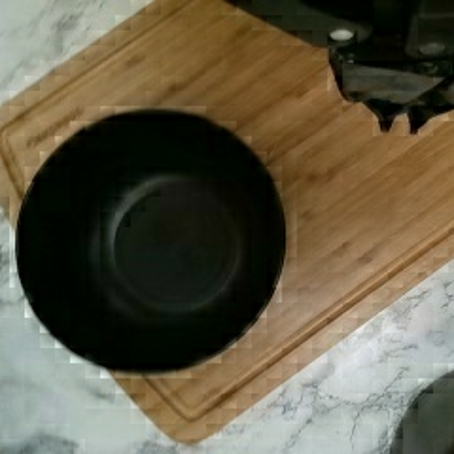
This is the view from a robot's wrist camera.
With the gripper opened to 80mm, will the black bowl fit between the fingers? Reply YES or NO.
NO
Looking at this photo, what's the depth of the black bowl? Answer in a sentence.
By my estimate, the black bowl is 430mm from the camera.
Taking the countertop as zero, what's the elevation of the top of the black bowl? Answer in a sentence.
The top of the black bowl is 83mm above the countertop.
